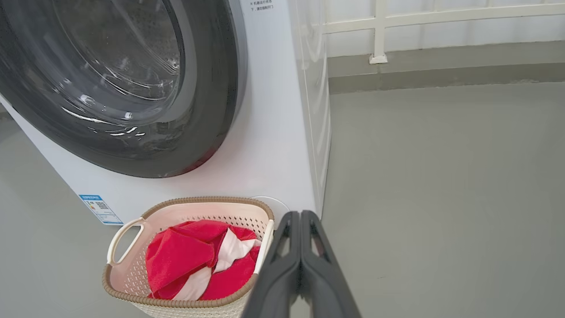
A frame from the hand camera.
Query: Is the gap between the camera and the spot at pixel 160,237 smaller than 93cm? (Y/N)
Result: Y
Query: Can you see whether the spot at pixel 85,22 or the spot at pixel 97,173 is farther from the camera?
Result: the spot at pixel 97,173
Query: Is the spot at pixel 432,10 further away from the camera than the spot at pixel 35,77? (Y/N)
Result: Y
